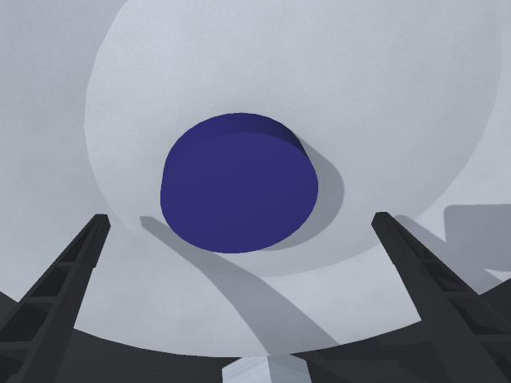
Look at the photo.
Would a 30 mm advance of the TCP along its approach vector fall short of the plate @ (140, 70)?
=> no
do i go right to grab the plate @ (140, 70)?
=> no
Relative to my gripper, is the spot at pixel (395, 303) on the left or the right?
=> right
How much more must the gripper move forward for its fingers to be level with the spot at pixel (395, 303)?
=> 7 mm
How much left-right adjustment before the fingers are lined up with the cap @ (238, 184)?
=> left by 2 mm
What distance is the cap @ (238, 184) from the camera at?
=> 111 mm
